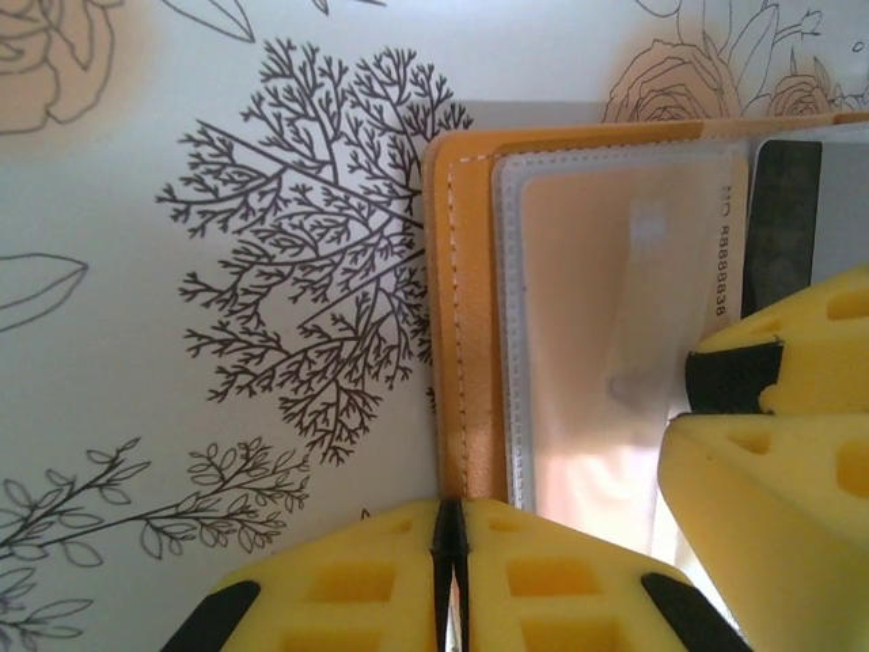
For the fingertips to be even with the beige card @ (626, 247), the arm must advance nineteen millimetres.
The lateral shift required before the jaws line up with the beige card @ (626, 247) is thirty millimetres right.
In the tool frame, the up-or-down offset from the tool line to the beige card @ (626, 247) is forty-four millimetres up.
